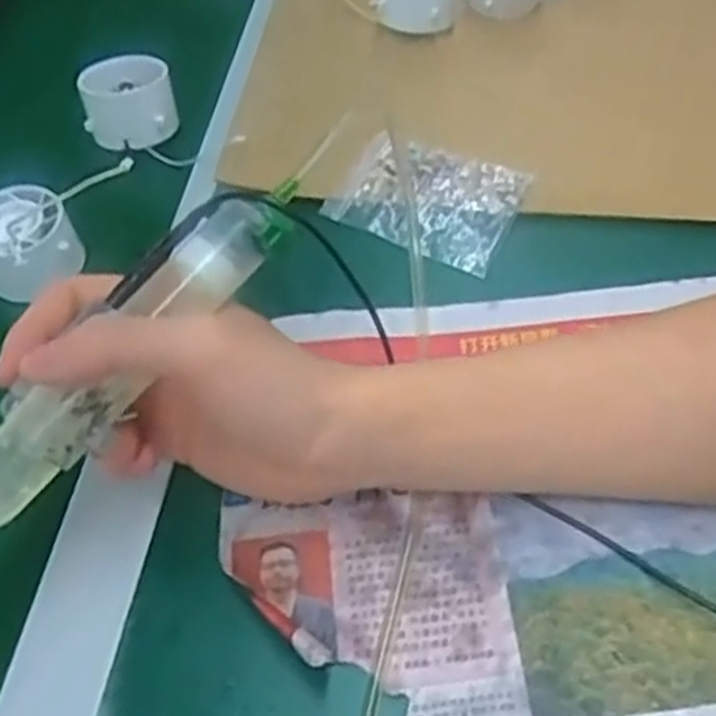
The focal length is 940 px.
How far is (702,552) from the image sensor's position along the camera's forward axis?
1.250 ft

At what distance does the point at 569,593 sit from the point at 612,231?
0.650ft

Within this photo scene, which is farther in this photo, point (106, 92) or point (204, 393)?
point (106, 92)

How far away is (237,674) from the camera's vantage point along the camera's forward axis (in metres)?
0.363

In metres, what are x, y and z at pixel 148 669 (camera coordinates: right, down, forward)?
(-0.080, 0.119, 0.371)

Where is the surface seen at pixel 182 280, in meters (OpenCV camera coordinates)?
(-0.065, -0.029, 0.351)

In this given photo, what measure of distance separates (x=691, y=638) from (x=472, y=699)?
3.50 inches

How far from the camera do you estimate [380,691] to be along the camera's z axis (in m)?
0.356

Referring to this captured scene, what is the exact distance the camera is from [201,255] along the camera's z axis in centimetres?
35.2

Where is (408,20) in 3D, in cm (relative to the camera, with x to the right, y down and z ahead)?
(3.2, -20.9, 56.8)

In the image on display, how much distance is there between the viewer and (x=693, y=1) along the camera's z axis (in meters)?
0.694

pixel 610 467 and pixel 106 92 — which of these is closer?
pixel 610 467

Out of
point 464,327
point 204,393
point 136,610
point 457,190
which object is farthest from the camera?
point 457,190

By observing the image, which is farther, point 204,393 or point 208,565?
point 208,565

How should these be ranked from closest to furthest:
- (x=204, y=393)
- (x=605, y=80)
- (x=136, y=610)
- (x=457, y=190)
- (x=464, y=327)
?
(x=204, y=393)
(x=136, y=610)
(x=464, y=327)
(x=457, y=190)
(x=605, y=80)

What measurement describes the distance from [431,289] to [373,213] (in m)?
0.059

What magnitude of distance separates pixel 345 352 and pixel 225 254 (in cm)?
11.0

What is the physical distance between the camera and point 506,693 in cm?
35.3

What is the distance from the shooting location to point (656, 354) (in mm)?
361

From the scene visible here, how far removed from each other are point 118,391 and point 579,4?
0.435m

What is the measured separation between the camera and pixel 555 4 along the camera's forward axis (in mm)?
597

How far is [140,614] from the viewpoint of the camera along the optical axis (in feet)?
1.264

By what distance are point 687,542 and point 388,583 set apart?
12.4cm
